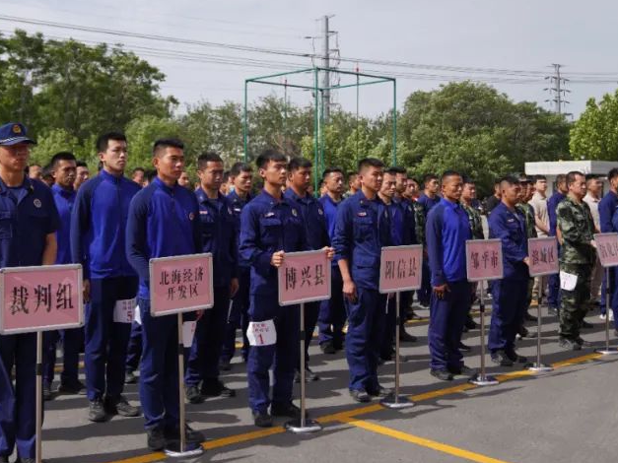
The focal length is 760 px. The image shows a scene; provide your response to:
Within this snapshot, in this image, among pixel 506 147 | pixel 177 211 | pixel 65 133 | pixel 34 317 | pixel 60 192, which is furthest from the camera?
pixel 506 147

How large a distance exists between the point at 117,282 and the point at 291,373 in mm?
1628

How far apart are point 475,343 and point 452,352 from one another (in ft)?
6.70

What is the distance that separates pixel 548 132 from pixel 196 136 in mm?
30827

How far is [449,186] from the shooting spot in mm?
7766

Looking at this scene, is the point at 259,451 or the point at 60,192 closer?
the point at 259,451

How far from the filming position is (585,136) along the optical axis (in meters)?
49.1

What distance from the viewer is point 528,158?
63427 mm

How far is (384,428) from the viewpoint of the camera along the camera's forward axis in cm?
601

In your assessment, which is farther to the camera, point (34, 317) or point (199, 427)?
point (199, 427)

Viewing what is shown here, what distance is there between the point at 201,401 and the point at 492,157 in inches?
1748

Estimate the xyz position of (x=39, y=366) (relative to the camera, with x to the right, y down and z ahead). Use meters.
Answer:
(-1.64, 0.82, 4.60)

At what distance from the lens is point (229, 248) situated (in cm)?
709

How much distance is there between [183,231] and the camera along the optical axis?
5.57 metres

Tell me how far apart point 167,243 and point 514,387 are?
12.4 feet

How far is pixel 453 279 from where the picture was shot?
25.0ft

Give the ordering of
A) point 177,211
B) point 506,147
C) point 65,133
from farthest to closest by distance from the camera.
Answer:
point 506,147 → point 65,133 → point 177,211

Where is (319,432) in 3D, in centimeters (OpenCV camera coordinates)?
(8, 153, 585)

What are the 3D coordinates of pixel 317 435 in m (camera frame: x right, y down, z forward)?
(0.06, 1.53, 5.78)

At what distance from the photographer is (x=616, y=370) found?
8.08 m

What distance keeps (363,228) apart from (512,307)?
251 centimetres

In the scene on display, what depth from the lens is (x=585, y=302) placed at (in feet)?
30.7

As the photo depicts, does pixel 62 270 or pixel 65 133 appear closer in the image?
pixel 62 270
